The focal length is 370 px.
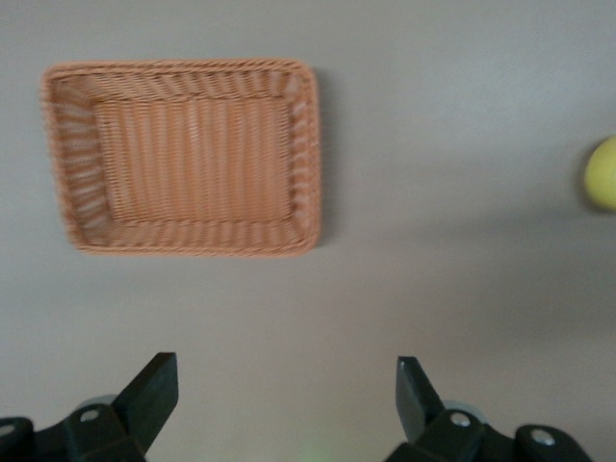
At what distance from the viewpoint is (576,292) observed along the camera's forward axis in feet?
1.84

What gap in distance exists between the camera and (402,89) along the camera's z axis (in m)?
0.50

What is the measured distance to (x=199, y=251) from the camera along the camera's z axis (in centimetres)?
50.4

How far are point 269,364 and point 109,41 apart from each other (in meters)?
0.52

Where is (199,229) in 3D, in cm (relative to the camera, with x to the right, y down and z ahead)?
(-16.2, -0.8, 54.2)

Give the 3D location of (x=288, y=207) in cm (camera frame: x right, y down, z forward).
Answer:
(-3.3, -4.0, 54.1)

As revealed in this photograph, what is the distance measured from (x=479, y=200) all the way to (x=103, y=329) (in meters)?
0.62

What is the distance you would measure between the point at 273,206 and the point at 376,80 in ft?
0.73

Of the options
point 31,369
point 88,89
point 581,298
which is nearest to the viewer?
point 88,89

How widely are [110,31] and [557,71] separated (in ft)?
1.96

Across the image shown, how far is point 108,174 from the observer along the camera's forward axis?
540mm

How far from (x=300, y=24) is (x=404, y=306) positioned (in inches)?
16.77

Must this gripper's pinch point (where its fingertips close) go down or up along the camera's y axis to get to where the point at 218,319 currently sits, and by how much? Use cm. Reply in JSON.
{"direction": "down", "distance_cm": 7.0}

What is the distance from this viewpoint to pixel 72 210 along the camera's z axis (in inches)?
19.68

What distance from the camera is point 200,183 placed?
1.763ft

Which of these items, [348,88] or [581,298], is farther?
[581,298]

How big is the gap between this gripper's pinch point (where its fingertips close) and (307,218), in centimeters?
33.9

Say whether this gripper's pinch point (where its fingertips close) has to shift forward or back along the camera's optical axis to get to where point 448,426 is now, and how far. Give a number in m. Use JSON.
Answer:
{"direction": "back", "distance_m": 0.062}

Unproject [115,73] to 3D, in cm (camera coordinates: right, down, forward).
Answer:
(-24.3, -20.1, 45.9)

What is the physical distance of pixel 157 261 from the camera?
0.57 metres

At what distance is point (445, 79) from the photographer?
1.628 ft

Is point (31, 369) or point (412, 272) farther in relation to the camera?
point (31, 369)

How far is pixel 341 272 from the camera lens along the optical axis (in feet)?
1.85

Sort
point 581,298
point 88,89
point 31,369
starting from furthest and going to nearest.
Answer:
1. point 31,369
2. point 581,298
3. point 88,89

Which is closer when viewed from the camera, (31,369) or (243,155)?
(243,155)

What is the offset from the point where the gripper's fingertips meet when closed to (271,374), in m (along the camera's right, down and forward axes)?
(-0.054, 0.166, 0.445)

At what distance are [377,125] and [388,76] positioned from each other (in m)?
0.07
